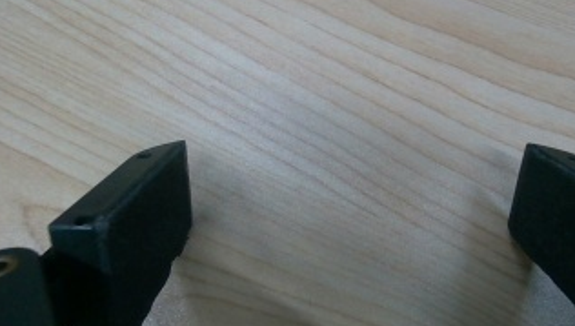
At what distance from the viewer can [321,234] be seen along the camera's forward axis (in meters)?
0.10

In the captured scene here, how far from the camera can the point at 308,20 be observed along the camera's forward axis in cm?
13.1

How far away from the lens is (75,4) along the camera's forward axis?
0.14m

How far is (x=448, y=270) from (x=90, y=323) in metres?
0.08

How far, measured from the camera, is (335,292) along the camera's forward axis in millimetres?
95

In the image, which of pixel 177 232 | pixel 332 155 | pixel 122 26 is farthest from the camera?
pixel 122 26

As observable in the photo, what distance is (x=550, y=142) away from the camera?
107mm

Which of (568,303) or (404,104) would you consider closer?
(568,303)

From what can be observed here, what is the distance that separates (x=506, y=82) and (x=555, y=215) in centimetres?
5.8

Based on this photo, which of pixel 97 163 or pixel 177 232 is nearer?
pixel 177 232

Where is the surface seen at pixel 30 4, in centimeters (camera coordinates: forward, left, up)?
(14.2, 9.0, 5.6)

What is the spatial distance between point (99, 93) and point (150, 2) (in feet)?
0.13

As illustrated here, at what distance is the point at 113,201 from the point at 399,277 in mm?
66

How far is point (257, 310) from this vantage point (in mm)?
94

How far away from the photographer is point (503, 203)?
0.10 meters

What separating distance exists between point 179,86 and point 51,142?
3.9 centimetres

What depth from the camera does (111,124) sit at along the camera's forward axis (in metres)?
0.12

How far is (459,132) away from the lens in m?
0.11

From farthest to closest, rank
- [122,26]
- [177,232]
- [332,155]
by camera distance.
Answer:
[122,26] > [332,155] > [177,232]

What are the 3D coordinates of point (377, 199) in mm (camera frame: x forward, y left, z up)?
(103, -24, -9)

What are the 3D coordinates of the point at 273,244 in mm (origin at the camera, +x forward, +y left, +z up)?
(100, 3, -20)

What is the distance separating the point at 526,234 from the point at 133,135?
105mm

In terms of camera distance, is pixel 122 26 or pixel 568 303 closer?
pixel 568 303
